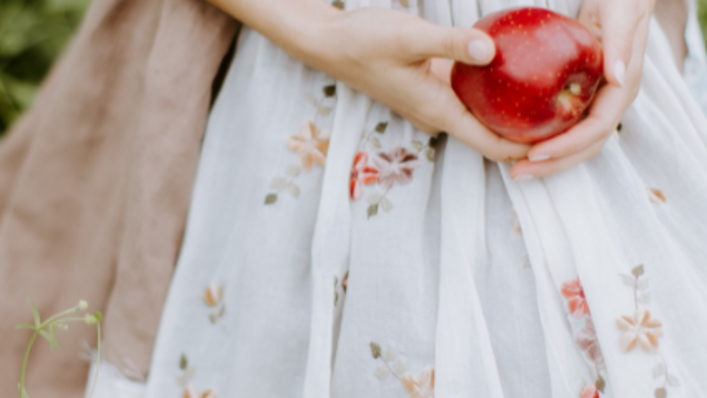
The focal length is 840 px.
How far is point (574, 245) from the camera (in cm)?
42.6
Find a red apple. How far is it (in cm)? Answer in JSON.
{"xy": [533, 75], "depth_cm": 41.7}
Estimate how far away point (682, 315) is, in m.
0.418
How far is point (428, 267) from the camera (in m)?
0.448
